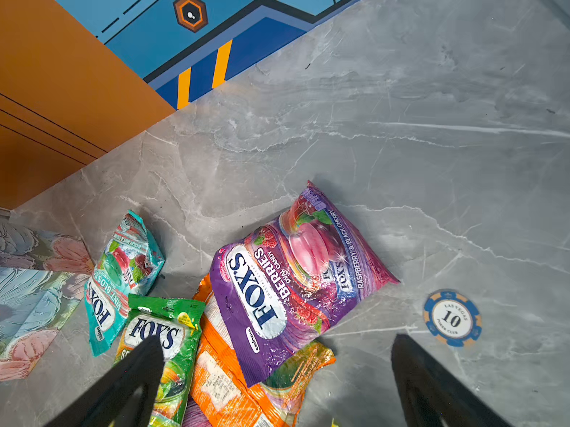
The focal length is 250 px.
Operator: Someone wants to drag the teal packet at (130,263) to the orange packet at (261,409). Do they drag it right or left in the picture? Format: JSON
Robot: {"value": "right"}
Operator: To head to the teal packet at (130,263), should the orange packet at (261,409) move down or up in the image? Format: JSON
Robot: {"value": "up"}
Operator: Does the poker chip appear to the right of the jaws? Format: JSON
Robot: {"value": true}
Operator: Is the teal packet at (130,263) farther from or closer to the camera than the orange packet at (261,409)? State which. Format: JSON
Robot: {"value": "farther"}
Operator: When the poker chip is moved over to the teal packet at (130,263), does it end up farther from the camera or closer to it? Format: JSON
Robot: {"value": "farther"}
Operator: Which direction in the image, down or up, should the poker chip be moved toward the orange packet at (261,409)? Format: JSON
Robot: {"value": "down"}
